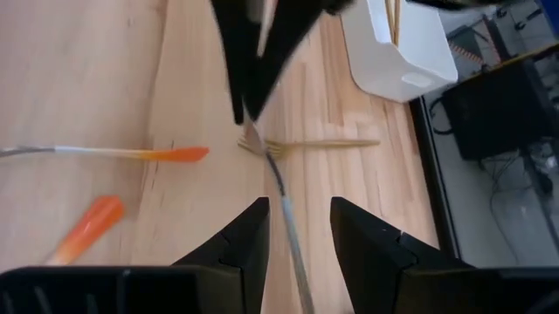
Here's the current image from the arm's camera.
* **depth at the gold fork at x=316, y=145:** 13.2 inches
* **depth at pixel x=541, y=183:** 84.1 inches
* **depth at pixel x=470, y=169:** 85.2 inches
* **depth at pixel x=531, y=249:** 87.2 inches
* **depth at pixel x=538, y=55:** 98.2 inches
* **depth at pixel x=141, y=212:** 8.7 inches
